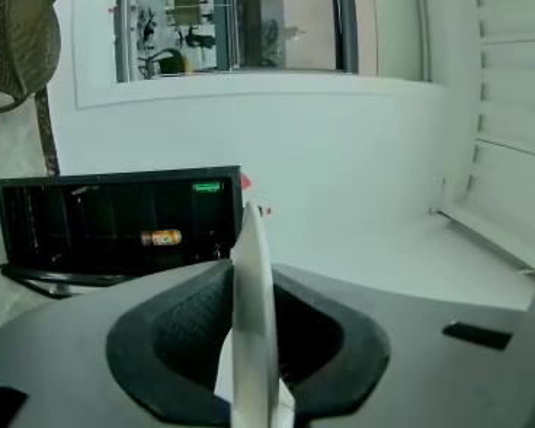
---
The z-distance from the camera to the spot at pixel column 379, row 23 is 42.0 inches.
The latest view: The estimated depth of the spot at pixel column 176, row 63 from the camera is 41.8 inches.
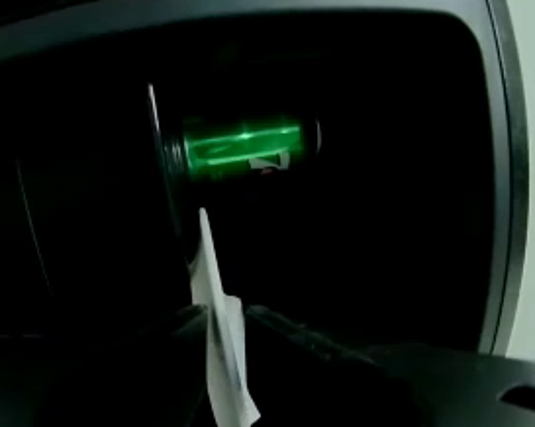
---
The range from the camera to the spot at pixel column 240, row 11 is 3.2 inches.
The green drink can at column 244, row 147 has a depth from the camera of 8.8 inches.
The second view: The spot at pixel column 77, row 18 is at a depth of 2.7 inches.
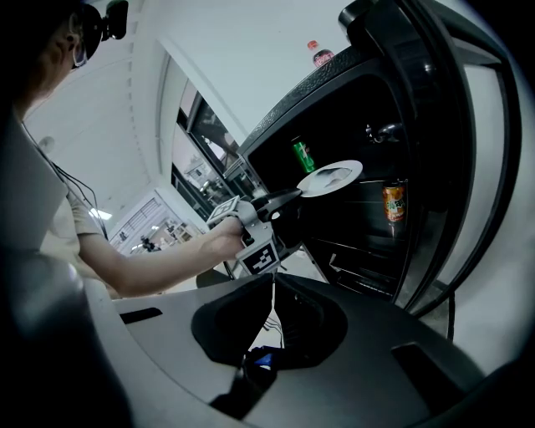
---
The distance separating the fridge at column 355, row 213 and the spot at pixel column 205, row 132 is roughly 64.4 inches.
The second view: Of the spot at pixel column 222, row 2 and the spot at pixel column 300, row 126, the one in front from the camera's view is the spot at pixel column 222, row 2.
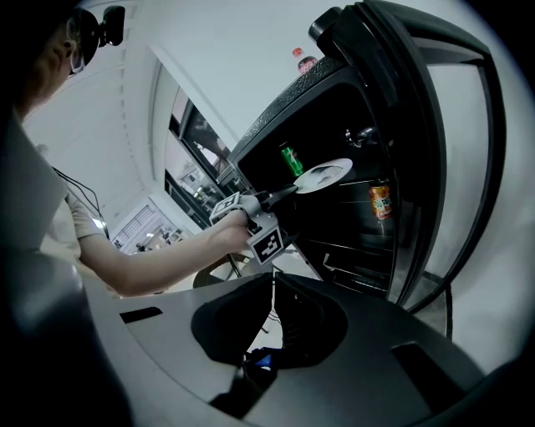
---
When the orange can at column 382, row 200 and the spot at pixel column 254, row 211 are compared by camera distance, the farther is the orange can at column 382, row 200.
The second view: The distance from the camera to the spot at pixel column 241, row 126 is 8.5 inches.
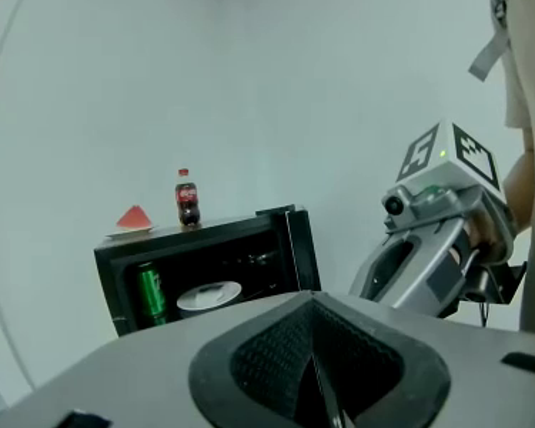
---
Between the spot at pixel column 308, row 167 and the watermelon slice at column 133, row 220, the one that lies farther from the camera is the spot at pixel column 308, row 167.
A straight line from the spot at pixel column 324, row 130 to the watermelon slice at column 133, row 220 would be 27.0 inches long.
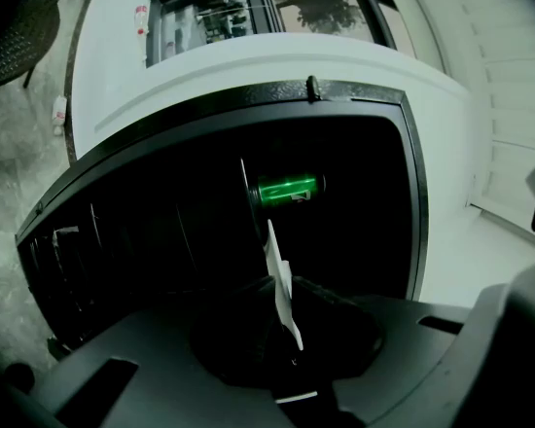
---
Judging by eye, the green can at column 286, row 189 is 8.9 inches from the camera.
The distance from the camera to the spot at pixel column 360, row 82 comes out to 3.3 inches.
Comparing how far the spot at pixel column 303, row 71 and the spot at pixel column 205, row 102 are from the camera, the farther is the spot at pixel column 303, row 71.
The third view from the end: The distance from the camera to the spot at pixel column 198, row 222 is 133.7 inches.
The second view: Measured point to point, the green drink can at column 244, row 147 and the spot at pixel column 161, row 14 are 5.9 inches apart.
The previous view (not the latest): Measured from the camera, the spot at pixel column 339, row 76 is 27.0 inches away.
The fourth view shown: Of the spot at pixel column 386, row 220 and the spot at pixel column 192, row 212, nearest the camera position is the spot at pixel column 386, row 220.
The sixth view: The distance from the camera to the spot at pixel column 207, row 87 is 13.2 inches.
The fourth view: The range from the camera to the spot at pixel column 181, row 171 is 76.3 inches.
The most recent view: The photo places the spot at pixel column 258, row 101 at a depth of 3.3 inches.
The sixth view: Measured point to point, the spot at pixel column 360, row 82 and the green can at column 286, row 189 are 6.6 inches apart.
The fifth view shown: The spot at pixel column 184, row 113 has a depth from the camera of 30.0 inches.
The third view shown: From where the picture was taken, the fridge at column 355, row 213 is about 19.2 inches away.
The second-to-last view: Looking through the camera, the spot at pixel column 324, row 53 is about 27.7 inches away.
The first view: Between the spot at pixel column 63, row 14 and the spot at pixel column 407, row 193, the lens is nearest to the spot at pixel column 63, row 14.
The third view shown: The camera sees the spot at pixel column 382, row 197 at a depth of 13.9 inches.
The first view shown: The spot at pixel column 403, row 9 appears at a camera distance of 41.1 inches.
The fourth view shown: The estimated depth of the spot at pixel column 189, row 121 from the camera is 42.1 inches.
